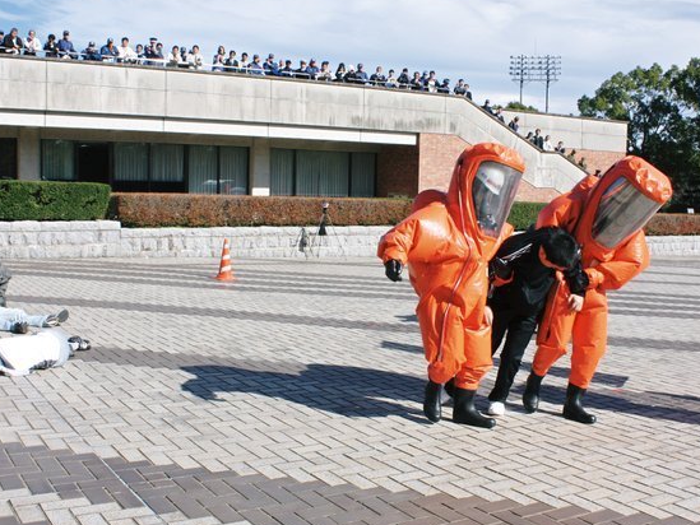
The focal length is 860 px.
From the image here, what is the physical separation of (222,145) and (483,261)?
2252 cm

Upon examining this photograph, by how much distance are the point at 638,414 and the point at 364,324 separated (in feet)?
16.0

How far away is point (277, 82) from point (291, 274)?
986cm

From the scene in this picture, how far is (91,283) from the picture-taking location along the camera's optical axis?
15.0 m

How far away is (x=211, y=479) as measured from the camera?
523cm

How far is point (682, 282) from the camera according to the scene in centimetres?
1974

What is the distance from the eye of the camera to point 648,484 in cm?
543

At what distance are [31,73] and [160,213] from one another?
5203mm

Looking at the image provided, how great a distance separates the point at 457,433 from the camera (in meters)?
6.46

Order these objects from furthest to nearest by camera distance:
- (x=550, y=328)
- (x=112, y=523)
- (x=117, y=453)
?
(x=550, y=328)
(x=117, y=453)
(x=112, y=523)

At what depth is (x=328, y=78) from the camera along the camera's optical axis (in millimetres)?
27547

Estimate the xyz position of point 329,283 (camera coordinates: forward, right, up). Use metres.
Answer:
(16.59, -0.39, -0.41)

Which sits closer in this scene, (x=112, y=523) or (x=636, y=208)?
(x=112, y=523)

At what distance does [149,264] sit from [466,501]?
15.2 meters

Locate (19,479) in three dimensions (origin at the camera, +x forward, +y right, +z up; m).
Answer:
(5.10, -1.96, -1.29)

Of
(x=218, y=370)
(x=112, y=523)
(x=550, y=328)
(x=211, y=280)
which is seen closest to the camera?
(x=112, y=523)

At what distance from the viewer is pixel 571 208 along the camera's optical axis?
6.86m

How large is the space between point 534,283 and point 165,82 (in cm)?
1953

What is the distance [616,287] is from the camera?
686 cm

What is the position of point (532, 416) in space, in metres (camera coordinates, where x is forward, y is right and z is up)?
(7.10, 1.50, -1.27)

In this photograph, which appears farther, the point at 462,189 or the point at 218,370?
the point at 218,370

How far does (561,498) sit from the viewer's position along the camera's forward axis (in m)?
5.11

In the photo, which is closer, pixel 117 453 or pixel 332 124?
pixel 117 453
